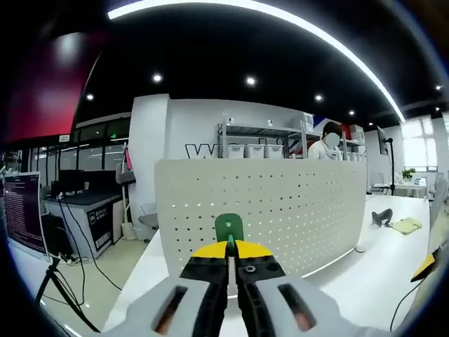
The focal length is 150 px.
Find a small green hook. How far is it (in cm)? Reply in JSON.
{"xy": [229, 227], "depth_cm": 12.5}
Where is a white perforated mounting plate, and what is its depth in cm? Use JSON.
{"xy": [280, 203], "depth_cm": 31.7}
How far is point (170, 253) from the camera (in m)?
0.272
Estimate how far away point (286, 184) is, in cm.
31.9
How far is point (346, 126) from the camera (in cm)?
349.8
